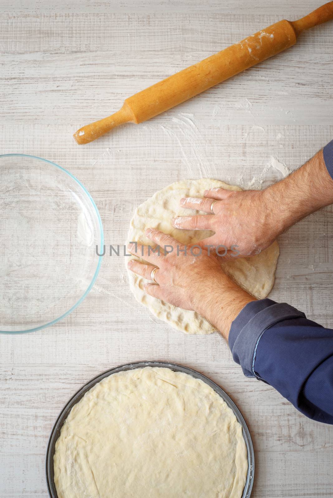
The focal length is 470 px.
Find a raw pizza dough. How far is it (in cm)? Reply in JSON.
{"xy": [161, 220], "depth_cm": 78.4}
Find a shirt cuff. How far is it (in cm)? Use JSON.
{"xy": [255, 330], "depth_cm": 58.1}
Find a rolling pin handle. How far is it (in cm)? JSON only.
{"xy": [103, 125], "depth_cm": 78.0}
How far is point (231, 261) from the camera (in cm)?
77.8
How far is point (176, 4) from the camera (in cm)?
81.7
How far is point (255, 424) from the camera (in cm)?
79.9
